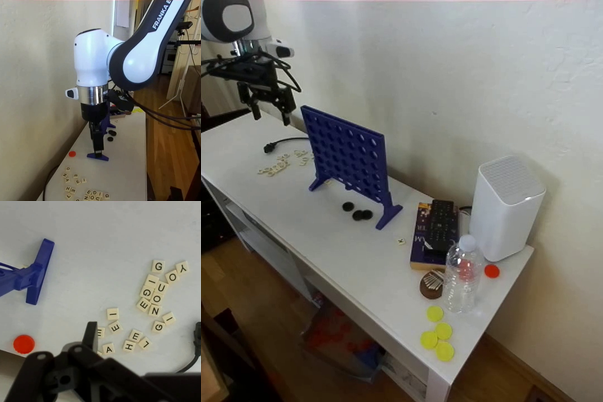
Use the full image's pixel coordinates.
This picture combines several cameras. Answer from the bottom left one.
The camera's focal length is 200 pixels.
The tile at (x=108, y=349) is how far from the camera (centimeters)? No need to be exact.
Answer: Roughly 35 cm.
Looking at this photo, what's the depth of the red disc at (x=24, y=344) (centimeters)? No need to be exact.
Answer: Roughly 33 cm.
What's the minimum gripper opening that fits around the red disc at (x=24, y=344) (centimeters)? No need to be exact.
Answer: Roughly 3 cm.
